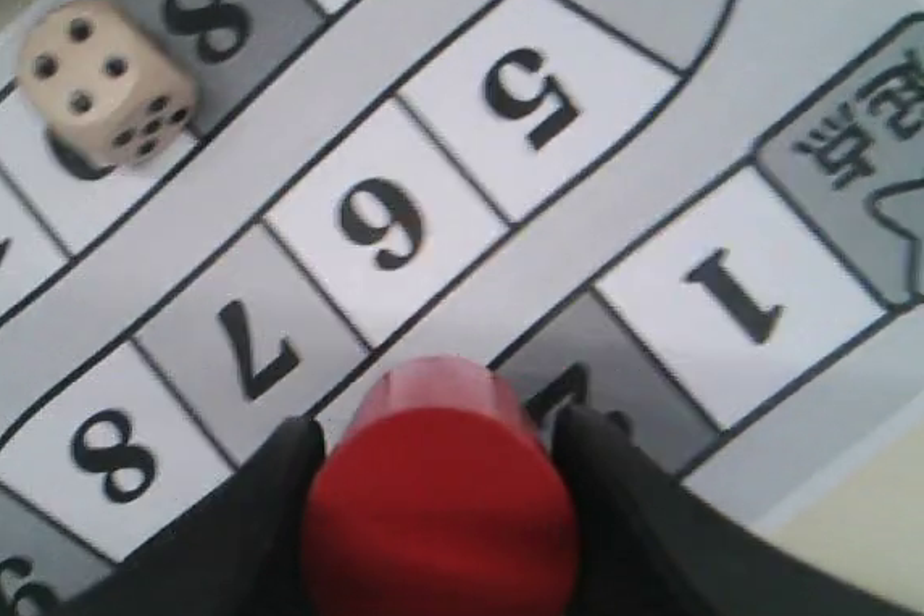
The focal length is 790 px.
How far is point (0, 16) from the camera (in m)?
0.209
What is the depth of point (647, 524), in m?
0.081
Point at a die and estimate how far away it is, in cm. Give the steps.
Pixel: (108, 92)
Edge pixels: (57, 132), (147, 38)
Size in pixels = sqrt((147 - 57)^2 + (132 - 38)^2) = 130 px
Actual size ≈ 2.9 cm
Depth = focal length * actual size / size in pixels = 790 * 2.9 / 130 = 17.6 cm
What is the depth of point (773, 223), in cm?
18.3
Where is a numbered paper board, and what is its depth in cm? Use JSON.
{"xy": [607, 165], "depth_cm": 18.8}
